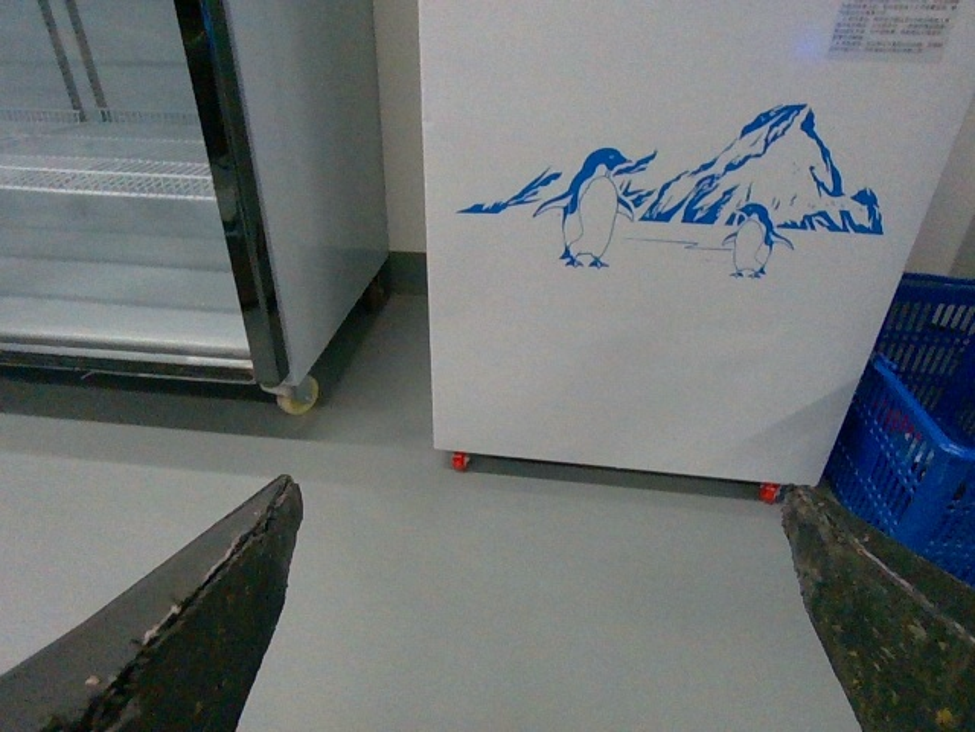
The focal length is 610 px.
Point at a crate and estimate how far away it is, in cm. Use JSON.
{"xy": [902, 461], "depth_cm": 70.1}
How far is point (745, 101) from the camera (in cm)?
58.6
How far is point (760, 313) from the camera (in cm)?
69.1
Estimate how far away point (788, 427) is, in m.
0.763
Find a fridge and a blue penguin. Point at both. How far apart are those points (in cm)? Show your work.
Fridge: at (681, 189), depth ≈ 63.4 cm
Blue penguin: at (590, 205), depth ≈ 65.8 cm
Gap across the image ≈ 9.2 cm
Depth gap = 65.8 − 63.4 = 2.4 cm
Distance = √(gap across the image² + depth gap²) = √(9.2² + 2.4²) = 9.5 cm
